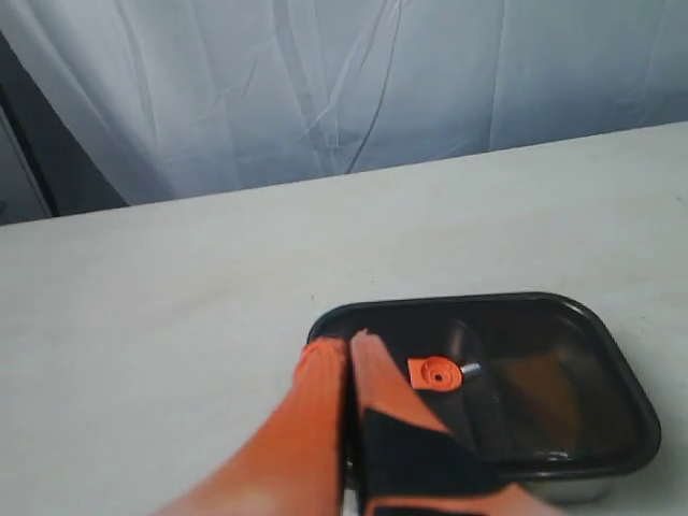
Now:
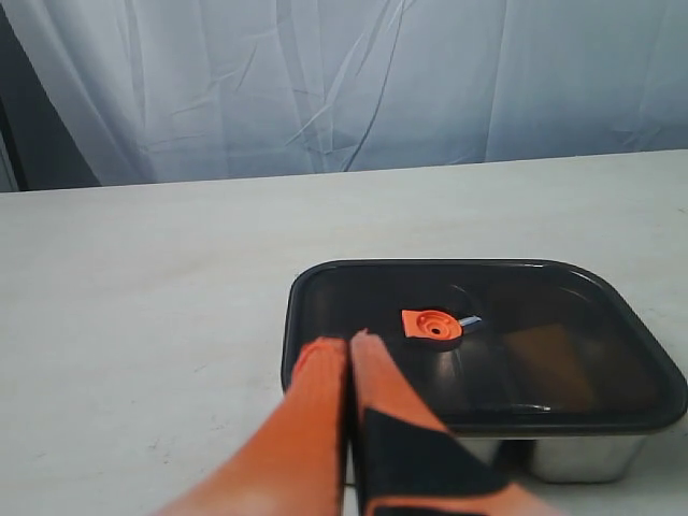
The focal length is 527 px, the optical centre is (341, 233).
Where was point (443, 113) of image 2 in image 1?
[445, 103]
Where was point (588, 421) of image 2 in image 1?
[569, 469]
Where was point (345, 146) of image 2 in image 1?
[351, 141]
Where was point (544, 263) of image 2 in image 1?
[537, 296]
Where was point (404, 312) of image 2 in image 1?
[410, 360]
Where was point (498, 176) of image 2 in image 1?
[501, 168]
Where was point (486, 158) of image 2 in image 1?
[490, 144]
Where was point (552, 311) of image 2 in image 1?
[545, 338]
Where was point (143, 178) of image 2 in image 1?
[161, 192]
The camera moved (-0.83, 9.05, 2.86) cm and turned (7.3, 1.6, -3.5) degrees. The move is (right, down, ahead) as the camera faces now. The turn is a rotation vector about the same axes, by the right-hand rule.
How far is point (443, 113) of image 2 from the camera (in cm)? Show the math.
In image 1: (445, 103)
Lens distortion: small
Without the rotation = (445, 103) rotated by (-7.3, -1.6, 3.5) degrees = (433, 179)
Shift in y = 179 − 113 = 66 px
Pixels from centre = 179 − 233 = -54 px
Depth = (focal length × move down − pixels from centre × move ahead) / shift = (527 × 9.05 − (-54) × 2.86) / 66 = (4769.35 − (-154.44)) / 66 = 4923.79 / 66 = 74.6 cm
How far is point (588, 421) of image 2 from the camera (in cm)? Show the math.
In image 1: (569, 469)
Lens distortion: small
Without the rotation = (569, 469) rotated by (-7.3, -1.6, 3.5) degrees = (549, 566)
Shift in y = 566 − 421 = 145 px
Pixels from centre = 566 − 233 = 333 px
Depth = (focal length × move down − pixels from centre × move ahead) / shift = (527 × 9.05 − 333 × 2.86) / 145 = (4769.35 − 952.38) / 145 = 3816.97 / 145 = 26.3 cm
